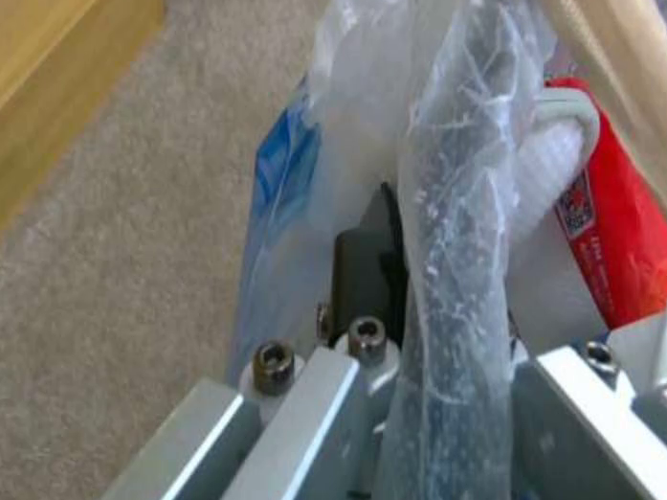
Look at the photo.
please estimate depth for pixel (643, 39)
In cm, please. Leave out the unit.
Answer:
8.1
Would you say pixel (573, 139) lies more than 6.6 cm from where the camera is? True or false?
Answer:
True.
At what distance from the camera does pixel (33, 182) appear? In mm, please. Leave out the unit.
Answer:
452
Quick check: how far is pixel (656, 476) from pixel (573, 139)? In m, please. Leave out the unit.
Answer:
0.105
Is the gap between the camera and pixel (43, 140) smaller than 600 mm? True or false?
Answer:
True.
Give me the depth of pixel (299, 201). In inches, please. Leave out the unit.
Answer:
6.2
